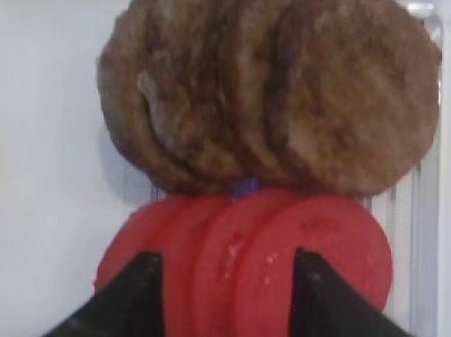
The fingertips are 14.7 cm off the table.
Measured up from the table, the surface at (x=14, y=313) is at 0.0 cm.
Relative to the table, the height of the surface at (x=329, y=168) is 5.0 cm.
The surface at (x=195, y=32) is 7.6 cm above the table.
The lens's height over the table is 26.7 cm.
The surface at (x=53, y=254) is 0.0 cm above the table.
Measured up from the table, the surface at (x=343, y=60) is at 5.2 cm.
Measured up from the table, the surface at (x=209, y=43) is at 7.0 cm.
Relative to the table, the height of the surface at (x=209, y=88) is 6.7 cm.
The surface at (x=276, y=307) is 4.2 cm above the table.
